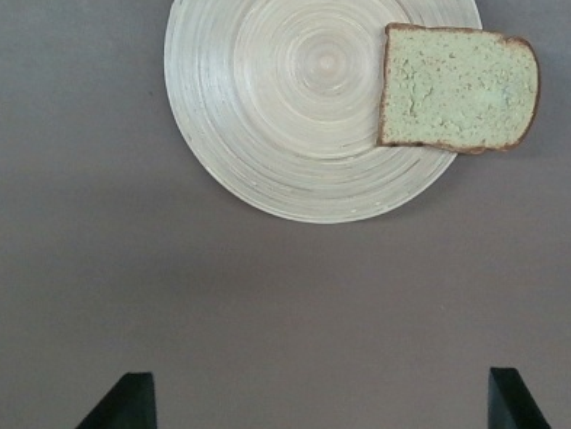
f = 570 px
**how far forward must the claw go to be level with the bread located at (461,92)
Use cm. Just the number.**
35.2

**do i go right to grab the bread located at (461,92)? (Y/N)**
Y

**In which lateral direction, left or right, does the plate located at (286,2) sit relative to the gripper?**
left

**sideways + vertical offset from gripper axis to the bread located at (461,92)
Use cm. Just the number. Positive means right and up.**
[10.0, 9.9]

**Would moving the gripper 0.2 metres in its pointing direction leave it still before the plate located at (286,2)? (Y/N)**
Y

